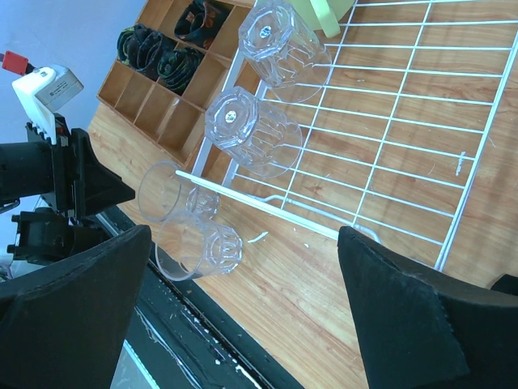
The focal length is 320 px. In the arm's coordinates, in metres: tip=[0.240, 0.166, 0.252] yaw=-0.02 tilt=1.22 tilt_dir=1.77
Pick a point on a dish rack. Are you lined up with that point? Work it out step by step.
Dish rack: pixel (396, 127)
Going straight down, the gripper lands at: (362, 264)
Error right in the picture ≈ 0.054 m
Error up in the picture ≈ 0.151 m
Picture right, in the arm's axes = (cos(yaw), sin(yaw)) = (cos(-0.02), sin(-0.02)) = (1.000, -0.020)
Picture up, in the arm's axes = (-sin(yaw), cos(yaw)) = (0.020, 1.000)
Move = error right · picture right + error up · picture up = 0.054 · (1.000, -0.020) + 0.151 · (0.020, 1.000) = (0.057, 0.150) m
Target = tip + move = (0.240, 0.166) + (0.057, 0.150) = (0.297, 0.316) m
Length of the move = √(0.057² + 0.150²) = 0.160 m
Lined up (within 0.02 m)? 0.160 ≥ 0.02, so no
